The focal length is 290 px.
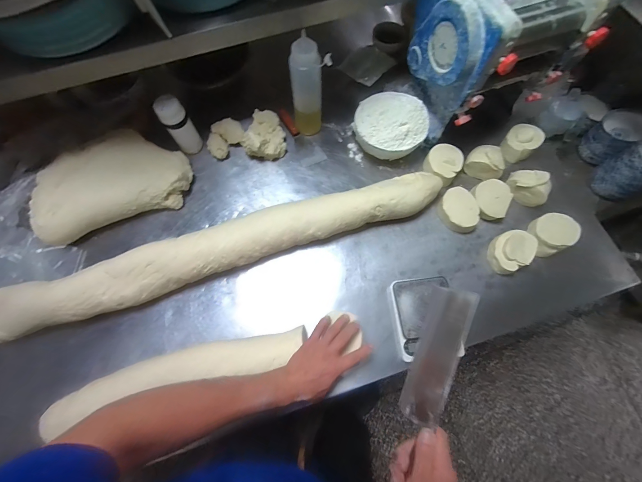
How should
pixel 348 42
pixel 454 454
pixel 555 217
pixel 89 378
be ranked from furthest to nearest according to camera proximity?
pixel 454 454 > pixel 348 42 > pixel 555 217 > pixel 89 378

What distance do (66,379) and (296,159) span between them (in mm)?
744

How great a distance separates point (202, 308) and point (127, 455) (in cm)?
39.4

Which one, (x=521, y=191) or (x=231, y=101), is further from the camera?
(x=231, y=101)

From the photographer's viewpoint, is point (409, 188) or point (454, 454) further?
point (454, 454)

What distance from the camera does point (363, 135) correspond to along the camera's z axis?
0.742 m

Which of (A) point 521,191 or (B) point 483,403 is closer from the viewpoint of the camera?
(A) point 521,191

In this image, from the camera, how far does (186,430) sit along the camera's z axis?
0.347 metres

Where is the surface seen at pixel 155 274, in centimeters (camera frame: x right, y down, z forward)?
(-36.1, 7.4, 62.4)

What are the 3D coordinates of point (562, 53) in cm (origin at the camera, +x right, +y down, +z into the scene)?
(53.4, -41.4, 63.4)

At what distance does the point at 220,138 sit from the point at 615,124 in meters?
1.914

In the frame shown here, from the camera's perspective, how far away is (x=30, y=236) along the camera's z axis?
2.436 feet

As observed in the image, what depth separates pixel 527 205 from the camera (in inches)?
29.83

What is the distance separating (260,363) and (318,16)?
783 mm

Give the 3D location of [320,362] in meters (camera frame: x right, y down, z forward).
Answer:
(0.000, 0.220, 0.519)

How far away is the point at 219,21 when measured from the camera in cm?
60.7

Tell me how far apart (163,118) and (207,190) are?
0.200 m

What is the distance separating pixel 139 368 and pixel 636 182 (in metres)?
2.016

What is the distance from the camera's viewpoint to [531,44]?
1.955 feet

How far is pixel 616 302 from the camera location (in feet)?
4.792

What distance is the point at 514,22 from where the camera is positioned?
1.661 feet

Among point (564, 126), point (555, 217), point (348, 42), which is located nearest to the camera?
point (555, 217)

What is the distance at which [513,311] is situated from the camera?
2.202 ft
